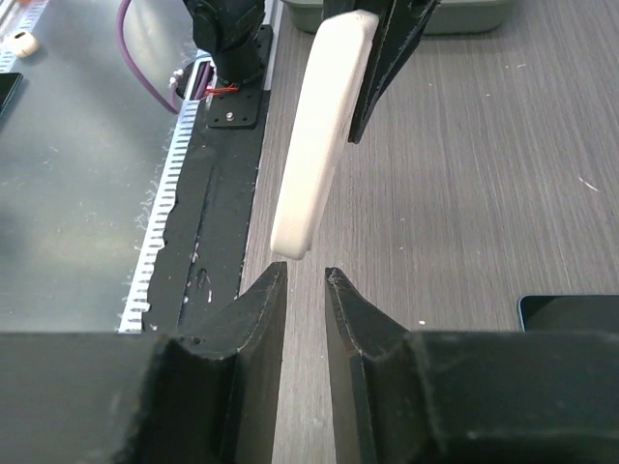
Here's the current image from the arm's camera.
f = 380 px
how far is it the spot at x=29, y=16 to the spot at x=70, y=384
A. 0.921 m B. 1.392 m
A

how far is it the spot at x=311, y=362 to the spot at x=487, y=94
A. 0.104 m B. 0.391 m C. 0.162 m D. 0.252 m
B

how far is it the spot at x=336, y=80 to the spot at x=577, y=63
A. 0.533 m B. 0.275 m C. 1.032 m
A

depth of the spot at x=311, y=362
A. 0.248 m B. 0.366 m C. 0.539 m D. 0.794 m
B

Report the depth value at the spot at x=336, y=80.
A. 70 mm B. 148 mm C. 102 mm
C

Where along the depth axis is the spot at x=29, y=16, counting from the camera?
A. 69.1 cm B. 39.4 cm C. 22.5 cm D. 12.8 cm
A

